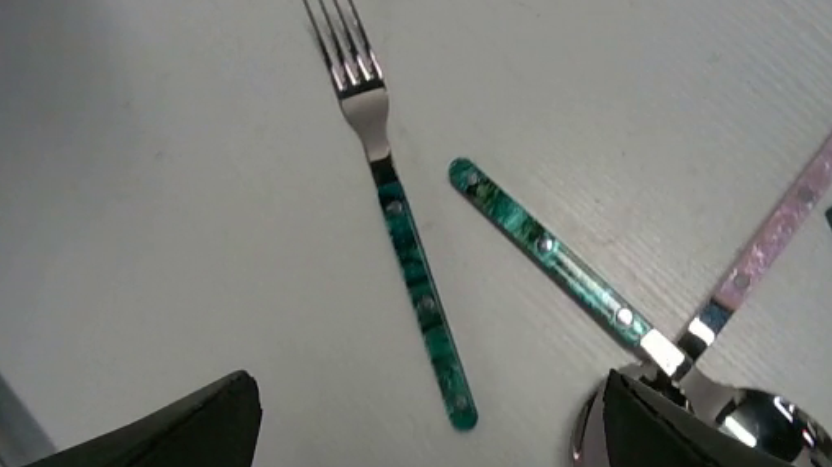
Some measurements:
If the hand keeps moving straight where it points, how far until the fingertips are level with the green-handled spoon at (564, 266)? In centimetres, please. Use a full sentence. In the gripper's forward direction, the gap from the tips to the green-handled spoon at (564, 266) measures 11.3 cm.
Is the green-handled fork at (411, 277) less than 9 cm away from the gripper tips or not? No.
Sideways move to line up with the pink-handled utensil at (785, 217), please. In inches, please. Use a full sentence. The sideways correction needed to align the end effector with the pink-handled utensil at (785, 217) is 5.6 in to the right.
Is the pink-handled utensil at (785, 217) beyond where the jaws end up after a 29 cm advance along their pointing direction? No.
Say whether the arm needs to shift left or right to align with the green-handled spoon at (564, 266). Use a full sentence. Aligning the TCP with the green-handled spoon at (564, 266) requires a shift to the right.
